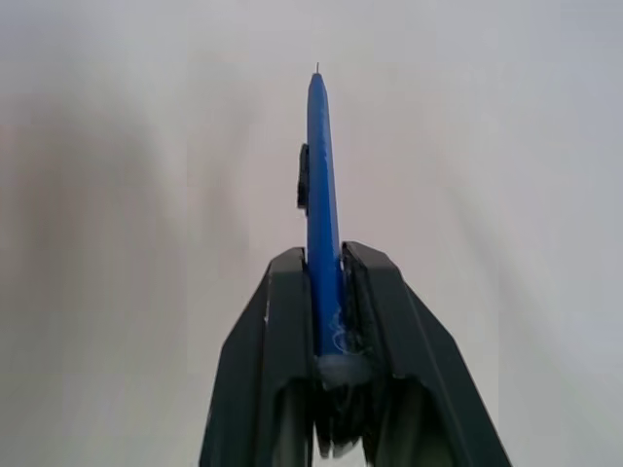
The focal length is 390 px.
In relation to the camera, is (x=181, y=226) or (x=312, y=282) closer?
(x=312, y=282)

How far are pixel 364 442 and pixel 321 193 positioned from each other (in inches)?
2.15

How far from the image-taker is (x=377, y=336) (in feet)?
0.207

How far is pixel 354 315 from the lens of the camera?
7.2 centimetres

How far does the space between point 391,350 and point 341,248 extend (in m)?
0.033

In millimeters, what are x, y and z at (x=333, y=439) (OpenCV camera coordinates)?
(5, 35, 64)

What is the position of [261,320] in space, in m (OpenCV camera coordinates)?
(-0.008, 0.016, 0.068)

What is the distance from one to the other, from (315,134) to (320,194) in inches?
0.98

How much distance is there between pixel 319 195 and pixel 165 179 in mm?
129

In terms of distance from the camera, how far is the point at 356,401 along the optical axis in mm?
62

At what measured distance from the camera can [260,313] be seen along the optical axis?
6.9 centimetres

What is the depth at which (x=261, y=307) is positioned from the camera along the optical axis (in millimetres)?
70

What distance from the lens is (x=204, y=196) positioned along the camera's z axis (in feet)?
0.635

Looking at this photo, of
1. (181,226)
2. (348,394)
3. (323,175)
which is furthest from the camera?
(181,226)

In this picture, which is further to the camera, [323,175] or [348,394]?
[323,175]

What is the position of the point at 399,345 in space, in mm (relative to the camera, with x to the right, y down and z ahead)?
(15, 18, 61)

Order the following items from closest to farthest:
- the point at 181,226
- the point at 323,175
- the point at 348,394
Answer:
1. the point at 348,394
2. the point at 323,175
3. the point at 181,226

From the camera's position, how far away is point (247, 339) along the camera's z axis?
6.5cm

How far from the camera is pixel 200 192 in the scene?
0.639 feet

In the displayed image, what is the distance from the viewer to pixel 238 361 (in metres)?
0.062

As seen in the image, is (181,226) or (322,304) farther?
(181,226)
